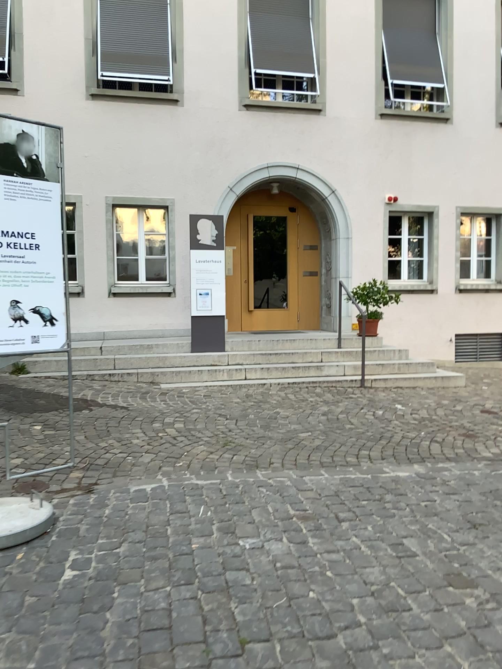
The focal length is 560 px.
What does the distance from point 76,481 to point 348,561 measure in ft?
6.60

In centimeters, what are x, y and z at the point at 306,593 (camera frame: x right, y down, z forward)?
(24, 114, 238)

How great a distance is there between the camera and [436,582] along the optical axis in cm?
252

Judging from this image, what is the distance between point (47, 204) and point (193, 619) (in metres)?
2.31

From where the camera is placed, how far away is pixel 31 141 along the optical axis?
3.12 m

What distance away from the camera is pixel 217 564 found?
8.66ft

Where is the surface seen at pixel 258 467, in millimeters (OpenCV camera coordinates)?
(69, 1085, 4293)

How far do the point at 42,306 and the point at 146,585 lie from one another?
64.6 inches

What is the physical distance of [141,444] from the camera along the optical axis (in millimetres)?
4746

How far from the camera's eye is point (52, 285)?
10.5 ft

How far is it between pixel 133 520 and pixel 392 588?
148 cm

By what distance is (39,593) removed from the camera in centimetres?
235

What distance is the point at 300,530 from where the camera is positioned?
3.09 m

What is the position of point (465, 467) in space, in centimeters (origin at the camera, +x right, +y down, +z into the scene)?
(170, 111, 439)

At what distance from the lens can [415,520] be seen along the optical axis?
129 inches

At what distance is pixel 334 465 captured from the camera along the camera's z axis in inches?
175
